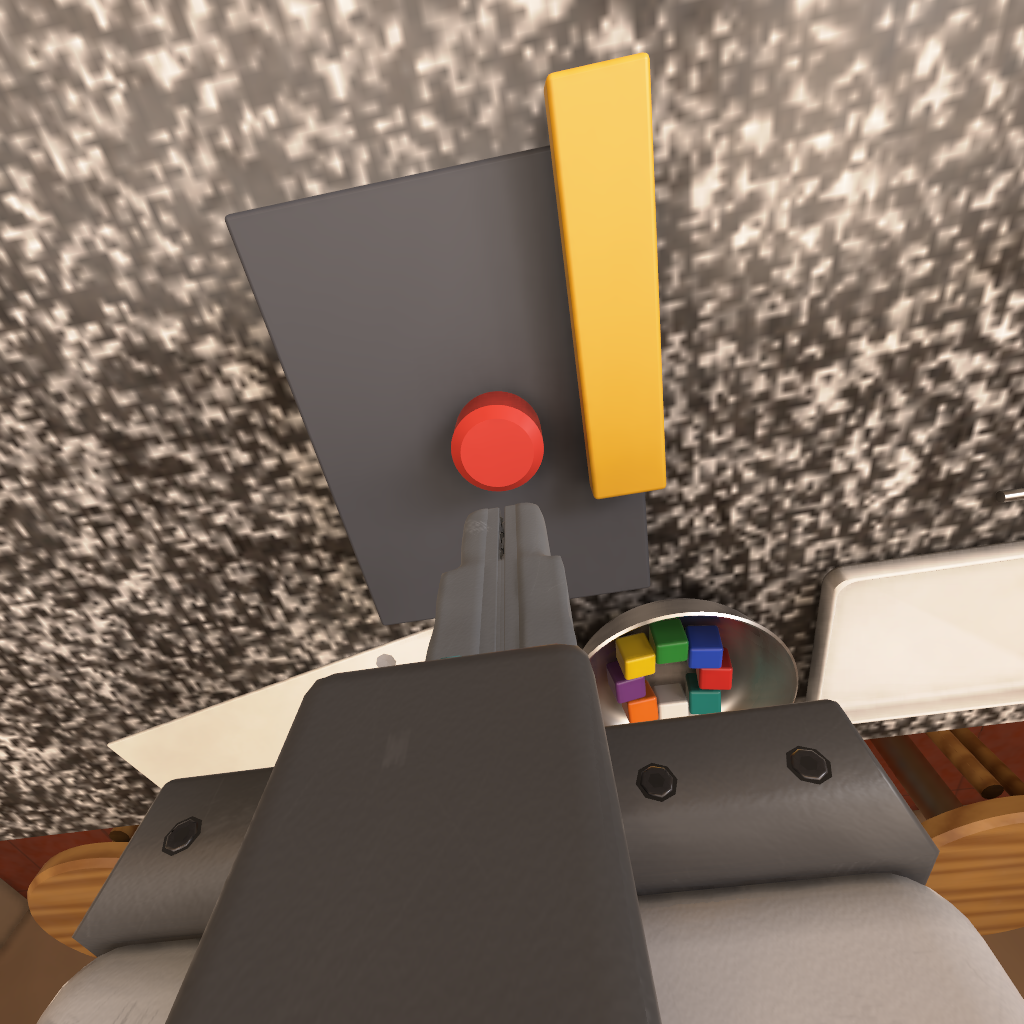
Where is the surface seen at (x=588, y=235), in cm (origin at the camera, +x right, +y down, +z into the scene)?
(2.5, -8.9, 16.7)

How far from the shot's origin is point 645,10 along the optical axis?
17.7 cm

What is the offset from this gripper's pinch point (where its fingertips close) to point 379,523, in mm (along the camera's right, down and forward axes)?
(-61, -5, 82)

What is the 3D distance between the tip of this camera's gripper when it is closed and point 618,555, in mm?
106

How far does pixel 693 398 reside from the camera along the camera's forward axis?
0.243m

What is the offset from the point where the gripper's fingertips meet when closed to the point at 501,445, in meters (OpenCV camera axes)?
(-0.003, -0.035, 0.038)

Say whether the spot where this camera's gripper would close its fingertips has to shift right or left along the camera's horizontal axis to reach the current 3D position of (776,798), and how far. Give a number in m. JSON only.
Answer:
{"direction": "right", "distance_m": 0.030}

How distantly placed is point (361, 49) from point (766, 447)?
0.233m

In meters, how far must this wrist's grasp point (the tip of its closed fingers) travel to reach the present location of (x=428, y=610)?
0.122

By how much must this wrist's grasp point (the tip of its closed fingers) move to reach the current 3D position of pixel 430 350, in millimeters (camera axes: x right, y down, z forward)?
(-31, -73, 44)

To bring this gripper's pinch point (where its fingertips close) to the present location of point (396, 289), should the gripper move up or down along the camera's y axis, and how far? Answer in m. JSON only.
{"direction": "up", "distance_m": 0.092}

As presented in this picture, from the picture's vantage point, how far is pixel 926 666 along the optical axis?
0.324 metres

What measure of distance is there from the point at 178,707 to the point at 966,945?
0.405 meters

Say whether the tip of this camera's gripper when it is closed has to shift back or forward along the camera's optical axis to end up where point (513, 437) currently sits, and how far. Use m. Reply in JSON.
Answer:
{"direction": "forward", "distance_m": 0.037}

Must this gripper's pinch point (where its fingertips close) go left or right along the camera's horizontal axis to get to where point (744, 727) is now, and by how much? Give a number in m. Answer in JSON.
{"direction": "right", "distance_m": 0.030}

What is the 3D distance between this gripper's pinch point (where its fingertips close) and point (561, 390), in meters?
0.082

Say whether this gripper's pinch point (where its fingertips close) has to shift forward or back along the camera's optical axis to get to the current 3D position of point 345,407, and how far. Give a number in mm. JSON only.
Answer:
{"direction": "forward", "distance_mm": 55}

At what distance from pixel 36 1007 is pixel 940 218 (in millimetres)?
3219

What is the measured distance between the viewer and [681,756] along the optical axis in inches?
2.54

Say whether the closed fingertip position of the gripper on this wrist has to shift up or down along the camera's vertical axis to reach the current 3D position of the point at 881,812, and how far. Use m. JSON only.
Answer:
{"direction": "down", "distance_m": 0.022}
